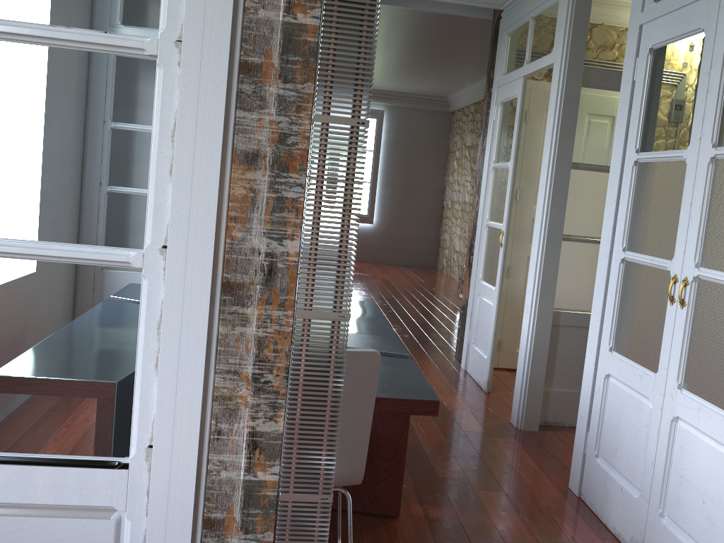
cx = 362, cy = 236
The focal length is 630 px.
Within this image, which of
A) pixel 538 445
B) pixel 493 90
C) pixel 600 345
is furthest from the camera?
pixel 493 90

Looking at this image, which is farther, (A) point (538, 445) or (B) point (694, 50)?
(A) point (538, 445)

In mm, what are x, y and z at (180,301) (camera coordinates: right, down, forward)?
(-375, 134, 1294)

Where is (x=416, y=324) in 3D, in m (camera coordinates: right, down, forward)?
(0.55, 0.90, 6.36)

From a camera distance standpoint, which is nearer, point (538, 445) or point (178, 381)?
point (178, 381)

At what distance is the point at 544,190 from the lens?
3.65 m

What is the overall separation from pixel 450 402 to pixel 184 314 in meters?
3.10

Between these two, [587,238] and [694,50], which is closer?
[694,50]

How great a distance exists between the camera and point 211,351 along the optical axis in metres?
1.32

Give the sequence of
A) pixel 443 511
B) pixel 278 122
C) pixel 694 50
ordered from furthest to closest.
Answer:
1. pixel 443 511
2. pixel 694 50
3. pixel 278 122

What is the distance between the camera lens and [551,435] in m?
3.70

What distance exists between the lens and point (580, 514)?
2788mm

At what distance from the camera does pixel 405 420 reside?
257 cm

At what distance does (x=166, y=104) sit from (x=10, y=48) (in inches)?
12.5

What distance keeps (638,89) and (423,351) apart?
3125 millimetres

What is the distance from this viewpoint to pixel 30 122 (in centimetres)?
125

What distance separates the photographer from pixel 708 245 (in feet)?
7.32

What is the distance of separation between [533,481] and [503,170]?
7.15 feet

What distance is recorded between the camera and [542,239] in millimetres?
3644

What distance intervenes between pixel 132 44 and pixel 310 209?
48 centimetres

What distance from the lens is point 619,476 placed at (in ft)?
8.72

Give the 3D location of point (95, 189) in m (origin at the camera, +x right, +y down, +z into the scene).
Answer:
(-0.55, -0.10, 1.28)

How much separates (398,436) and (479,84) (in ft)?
24.1
